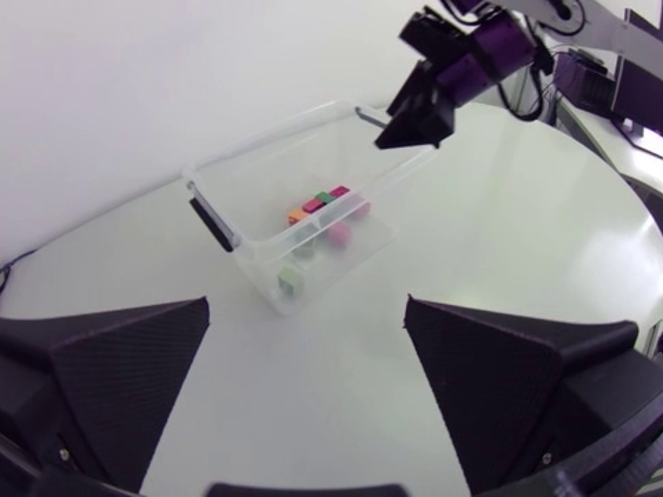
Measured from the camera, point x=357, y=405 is 0.338 m away.
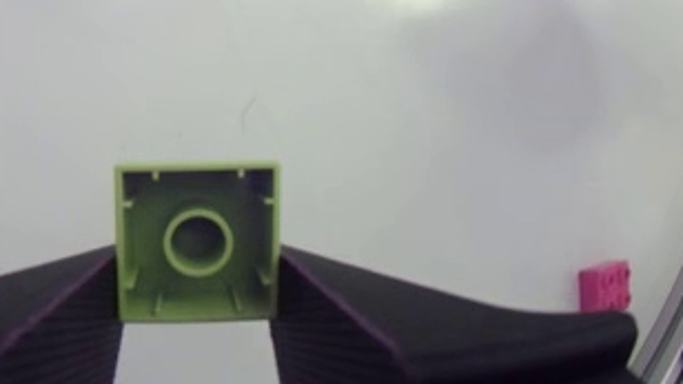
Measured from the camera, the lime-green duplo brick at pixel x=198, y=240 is 0.100 m away.
